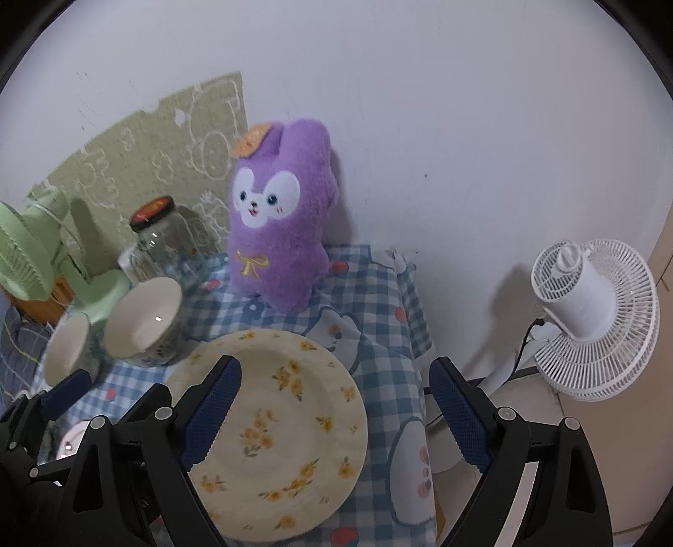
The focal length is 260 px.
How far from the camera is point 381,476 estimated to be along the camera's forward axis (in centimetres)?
17.5

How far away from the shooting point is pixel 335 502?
140mm

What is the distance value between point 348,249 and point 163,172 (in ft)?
1.02

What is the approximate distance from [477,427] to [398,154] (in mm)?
322

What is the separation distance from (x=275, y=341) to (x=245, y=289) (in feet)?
0.31

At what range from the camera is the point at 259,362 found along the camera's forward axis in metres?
0.25

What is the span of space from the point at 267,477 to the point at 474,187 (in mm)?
437

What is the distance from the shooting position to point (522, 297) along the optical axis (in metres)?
0.49

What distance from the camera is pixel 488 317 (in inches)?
21.27

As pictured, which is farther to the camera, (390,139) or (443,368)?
(390,139)

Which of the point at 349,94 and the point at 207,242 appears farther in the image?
the point at 207,242

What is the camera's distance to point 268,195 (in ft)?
0.81

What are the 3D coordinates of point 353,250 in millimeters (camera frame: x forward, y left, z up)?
(376, -27, 57)

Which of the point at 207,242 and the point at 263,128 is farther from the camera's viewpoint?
the point at 207,242

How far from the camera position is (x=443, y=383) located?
0.316 feet

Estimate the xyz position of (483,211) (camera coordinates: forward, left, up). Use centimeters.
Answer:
(35.1, -23.5, 12.3)

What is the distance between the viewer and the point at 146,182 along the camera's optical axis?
0.30 metres

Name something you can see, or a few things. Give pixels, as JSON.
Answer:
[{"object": "white floor fan", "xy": [589, 324]}]
